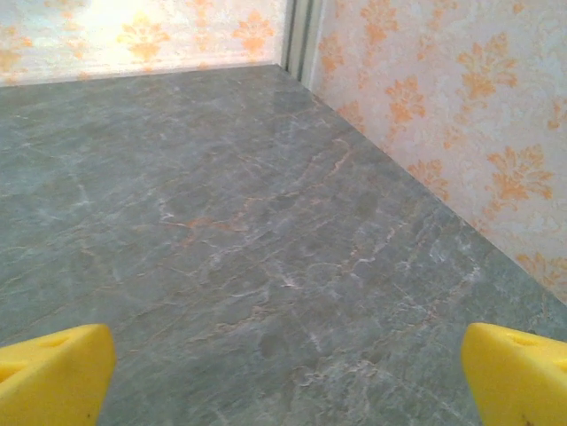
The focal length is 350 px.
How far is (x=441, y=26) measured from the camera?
317mm

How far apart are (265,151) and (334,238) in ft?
0.388

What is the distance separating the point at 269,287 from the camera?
0.217 meters

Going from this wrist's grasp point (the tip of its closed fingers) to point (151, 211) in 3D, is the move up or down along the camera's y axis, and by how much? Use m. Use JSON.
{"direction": "up", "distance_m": 0.034}

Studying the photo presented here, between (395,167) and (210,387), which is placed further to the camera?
(395,167)

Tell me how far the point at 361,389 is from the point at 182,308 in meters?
0.107

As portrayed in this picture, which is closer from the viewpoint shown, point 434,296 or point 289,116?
point 434,296

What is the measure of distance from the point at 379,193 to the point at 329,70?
0.802ft

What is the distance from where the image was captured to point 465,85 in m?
0.310

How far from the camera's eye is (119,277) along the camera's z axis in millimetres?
209

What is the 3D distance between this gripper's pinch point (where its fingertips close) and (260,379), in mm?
98

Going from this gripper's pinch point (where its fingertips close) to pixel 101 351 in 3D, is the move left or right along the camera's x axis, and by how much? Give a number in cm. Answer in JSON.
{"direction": "left", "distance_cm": 4.8}

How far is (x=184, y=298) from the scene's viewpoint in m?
0.204

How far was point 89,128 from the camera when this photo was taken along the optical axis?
319 mm

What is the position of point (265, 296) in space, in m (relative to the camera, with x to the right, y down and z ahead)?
(-0.013, 0.053, 0.212)

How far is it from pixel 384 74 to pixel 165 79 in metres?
0.257

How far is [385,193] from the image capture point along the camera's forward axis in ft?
0.996

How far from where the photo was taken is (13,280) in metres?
0.198

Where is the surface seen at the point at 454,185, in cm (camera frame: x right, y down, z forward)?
(16.7, -2.5, 34.4)

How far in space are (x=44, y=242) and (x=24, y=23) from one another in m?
0.265

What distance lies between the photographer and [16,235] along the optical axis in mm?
222

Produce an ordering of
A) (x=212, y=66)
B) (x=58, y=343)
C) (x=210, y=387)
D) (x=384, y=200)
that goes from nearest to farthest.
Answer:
(x=58, y=343) < (x=210, y=387) < (x=384, y=200) < (x=212, y=66)

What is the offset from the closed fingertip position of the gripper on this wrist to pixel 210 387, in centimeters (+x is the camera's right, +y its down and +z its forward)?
(-3.8, 5.2, 7.7)

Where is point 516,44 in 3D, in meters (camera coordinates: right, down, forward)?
(0.179, -0.129, 0.268)

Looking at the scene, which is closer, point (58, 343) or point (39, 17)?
point (58, 343)

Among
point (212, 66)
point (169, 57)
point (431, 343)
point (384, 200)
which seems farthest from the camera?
point (212, 66)

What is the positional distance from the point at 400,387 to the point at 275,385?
0.216 ft
